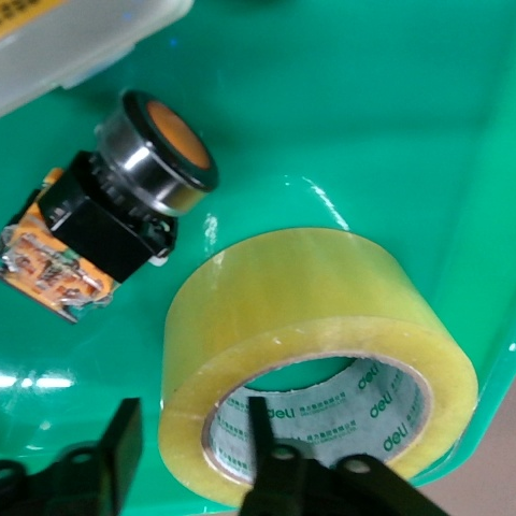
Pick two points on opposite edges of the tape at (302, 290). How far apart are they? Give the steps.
Real size ≈ 9.1 cm
Edges: (162, 383), (451, 337)
Size in pixels = √((451 - 162)² + (383 - 337)²) = 293 px
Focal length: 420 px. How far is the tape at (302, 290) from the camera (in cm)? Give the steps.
Distance from the camera = focal length × real size / size in pixels = 420 × 9.1 / 293 = 13.0 cm
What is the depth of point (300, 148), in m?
0.131
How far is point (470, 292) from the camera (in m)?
0.165
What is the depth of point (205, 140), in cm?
12.8
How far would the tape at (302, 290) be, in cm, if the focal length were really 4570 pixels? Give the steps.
Distance from the camera = focal length × real size / size in pixels = 4570 × 9.1 / 293 = 141.9 cm
